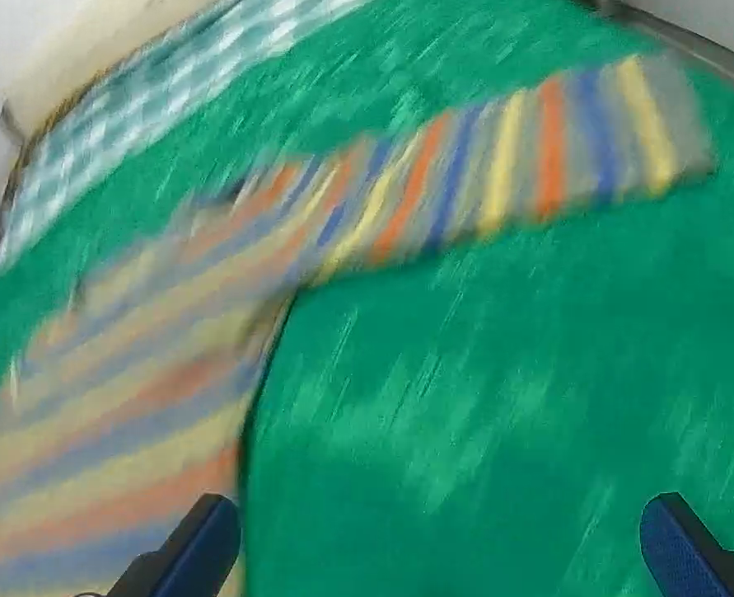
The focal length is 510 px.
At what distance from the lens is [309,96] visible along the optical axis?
21.85 inches

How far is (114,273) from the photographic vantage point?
454 millimetres

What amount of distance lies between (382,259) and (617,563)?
0.594 ft

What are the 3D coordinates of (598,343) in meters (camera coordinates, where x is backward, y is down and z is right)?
(-0.163, 0.015, 0.080)

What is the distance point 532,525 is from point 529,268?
109 millimetres

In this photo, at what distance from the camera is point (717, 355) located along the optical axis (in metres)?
0.133

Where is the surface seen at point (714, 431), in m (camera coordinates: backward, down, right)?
(-0.118, 0.037, 0.100)

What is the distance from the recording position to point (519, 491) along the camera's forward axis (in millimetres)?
144

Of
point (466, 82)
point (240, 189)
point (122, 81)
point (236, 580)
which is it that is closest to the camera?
point (236, 580)

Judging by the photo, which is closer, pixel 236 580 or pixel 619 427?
pixel 619 427

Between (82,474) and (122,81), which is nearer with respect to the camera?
(82,474)

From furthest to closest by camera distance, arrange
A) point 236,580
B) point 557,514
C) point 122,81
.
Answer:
point 122,81 → point 236,580 → point 557,514

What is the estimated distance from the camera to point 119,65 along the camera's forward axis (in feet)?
4.697

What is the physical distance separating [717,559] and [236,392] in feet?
0.725

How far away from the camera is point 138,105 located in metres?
1.324

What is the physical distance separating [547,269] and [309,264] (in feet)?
0.446

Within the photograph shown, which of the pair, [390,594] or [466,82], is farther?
[466,82]

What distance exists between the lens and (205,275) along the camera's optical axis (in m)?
0.348

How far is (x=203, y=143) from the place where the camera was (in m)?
0.680

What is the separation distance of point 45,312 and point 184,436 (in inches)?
17.23

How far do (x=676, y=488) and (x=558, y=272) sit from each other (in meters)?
0.102

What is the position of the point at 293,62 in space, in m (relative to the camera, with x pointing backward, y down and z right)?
(-0.784, -0.395, -0.131)

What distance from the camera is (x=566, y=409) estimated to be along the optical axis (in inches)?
6.06
